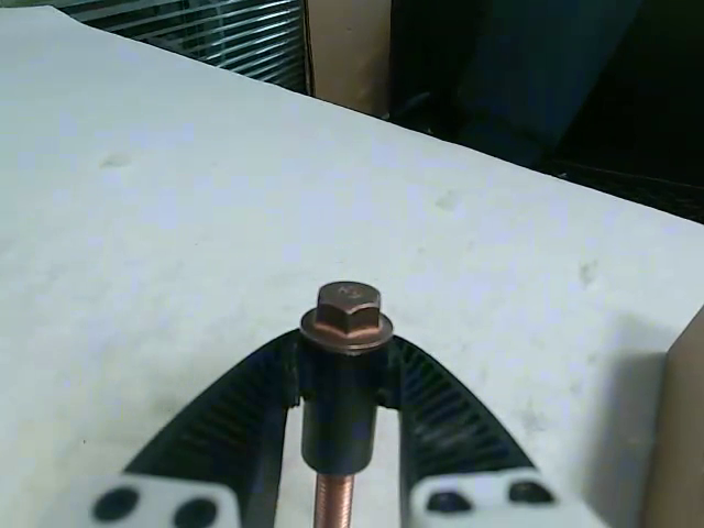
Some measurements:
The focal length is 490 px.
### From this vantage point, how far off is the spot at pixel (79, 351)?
23.6 centimetres

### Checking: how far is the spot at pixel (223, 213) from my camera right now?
32.7 centimetres

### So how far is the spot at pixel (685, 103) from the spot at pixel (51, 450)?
58.6 centimetres

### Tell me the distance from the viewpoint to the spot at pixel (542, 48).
40.2 centimetres

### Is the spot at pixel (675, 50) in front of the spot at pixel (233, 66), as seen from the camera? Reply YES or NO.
YES

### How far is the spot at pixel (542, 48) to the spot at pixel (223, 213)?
28.5 centimetres

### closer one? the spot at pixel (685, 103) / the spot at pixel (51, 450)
the spot at pixel (51, 450)

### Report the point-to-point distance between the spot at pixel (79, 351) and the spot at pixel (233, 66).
76.1 centimetres

